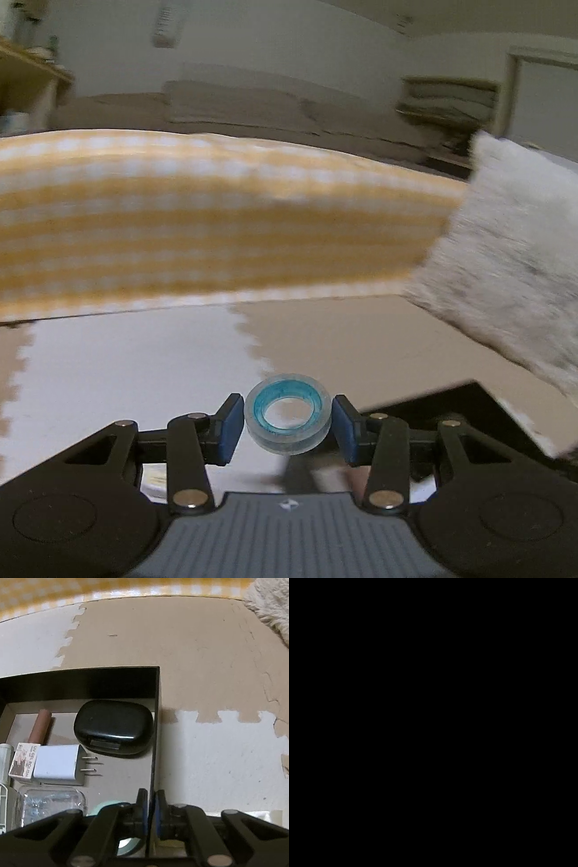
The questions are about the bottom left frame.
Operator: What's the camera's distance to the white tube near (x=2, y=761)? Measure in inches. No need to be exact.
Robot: Around 9 inches
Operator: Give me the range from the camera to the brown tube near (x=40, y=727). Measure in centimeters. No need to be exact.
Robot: Around 24 centimeters
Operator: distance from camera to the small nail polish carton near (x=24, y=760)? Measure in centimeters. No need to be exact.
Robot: Around 22 centimeters
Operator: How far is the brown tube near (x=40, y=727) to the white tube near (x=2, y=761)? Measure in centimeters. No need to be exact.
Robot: Around 6 centimeters
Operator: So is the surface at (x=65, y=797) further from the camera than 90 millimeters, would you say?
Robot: Yes
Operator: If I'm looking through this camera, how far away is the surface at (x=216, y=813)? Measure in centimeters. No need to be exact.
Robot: Around 19 centimeters
